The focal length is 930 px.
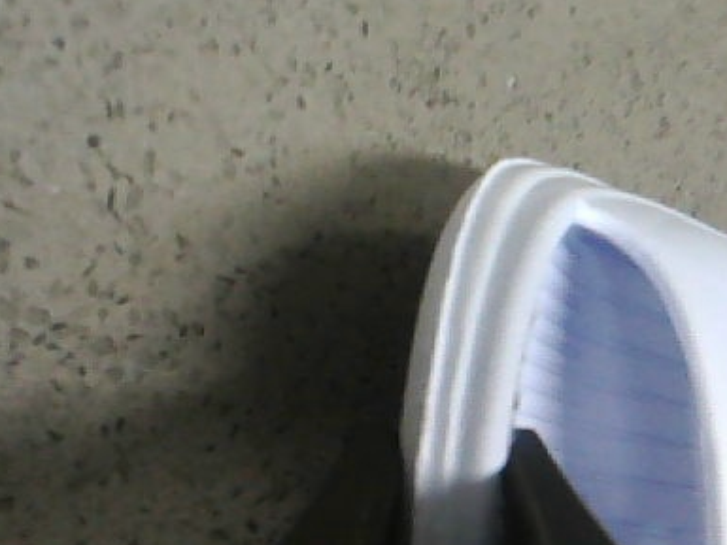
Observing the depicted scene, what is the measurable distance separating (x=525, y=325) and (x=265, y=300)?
0.187 ft

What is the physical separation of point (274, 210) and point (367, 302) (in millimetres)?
25

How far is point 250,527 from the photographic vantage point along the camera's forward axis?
0.15 metres

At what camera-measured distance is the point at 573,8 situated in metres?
0.24

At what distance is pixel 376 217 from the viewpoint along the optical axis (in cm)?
17.7

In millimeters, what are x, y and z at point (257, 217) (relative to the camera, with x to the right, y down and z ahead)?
(-18, -9, 160)

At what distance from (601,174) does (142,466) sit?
0.455 feet

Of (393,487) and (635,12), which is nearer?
(393,487)

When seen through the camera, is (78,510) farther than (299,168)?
No

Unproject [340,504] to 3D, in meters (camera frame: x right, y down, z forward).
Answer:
(-0.002, 0.022, 0.092)

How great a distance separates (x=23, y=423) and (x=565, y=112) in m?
0.15

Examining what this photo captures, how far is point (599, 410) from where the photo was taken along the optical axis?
14.8 centimetres

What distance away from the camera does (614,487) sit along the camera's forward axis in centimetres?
14.8

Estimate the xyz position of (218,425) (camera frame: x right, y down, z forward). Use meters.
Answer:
(-0.022, 0.024, 0.148)

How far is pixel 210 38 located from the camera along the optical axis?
0.527 feet

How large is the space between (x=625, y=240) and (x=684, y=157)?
0.13 m

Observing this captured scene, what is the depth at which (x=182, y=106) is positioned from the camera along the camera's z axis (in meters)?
0.15

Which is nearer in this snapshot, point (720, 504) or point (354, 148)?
point (720, 504)

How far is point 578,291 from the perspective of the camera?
5.78 inches

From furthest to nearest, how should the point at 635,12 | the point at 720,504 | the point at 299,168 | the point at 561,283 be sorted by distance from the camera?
the point at 635,12, the point at 299,168, the point at 561,283, the point at 720,504

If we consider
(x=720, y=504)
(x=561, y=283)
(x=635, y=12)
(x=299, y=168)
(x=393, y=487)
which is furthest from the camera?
(x=635, y=12)

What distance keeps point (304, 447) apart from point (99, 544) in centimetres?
3.6

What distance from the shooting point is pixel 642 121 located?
24.7 cm
